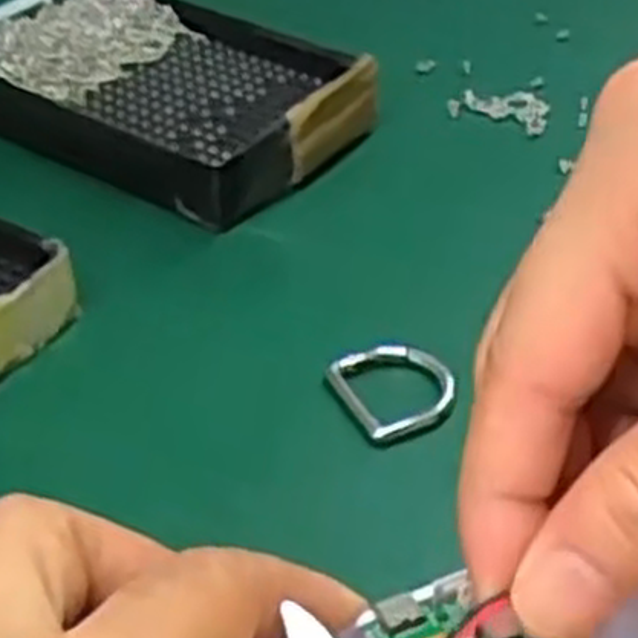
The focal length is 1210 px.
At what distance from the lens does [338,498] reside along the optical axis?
324mm

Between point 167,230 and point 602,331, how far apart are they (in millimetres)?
219

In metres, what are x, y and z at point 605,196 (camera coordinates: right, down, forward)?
(0.047, -0.020, 0.201)

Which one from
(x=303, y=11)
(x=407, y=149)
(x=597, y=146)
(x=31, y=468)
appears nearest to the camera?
(x=597, y=146)

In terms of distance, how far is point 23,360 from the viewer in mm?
345

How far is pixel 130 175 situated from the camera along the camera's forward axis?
41.5 cm

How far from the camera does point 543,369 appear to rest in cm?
20.8

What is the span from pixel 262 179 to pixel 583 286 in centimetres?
21.3

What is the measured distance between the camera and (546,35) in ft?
1.682

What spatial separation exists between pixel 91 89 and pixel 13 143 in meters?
0.034

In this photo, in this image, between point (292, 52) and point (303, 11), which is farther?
point (303, 11)

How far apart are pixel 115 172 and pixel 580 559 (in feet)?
0.847

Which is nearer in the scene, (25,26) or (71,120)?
(71,120)

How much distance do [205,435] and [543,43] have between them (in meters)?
0.258

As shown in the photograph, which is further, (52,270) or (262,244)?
(262,244)

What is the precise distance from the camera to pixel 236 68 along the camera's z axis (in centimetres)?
45.9

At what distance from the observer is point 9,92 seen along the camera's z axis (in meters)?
0.433

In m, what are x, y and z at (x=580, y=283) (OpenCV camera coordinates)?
(0.044, -0.006, 0.204)

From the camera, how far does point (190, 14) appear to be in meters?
0.479

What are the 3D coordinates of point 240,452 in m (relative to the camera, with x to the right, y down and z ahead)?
(-0.021, 0.036, 0.330)

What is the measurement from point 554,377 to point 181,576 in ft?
0.236

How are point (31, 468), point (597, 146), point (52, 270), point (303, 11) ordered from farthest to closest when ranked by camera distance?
1. point (303, 11)
2. point (52, 270)
3. point (31, 468)
4. point (597, 146)

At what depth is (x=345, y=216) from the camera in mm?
410
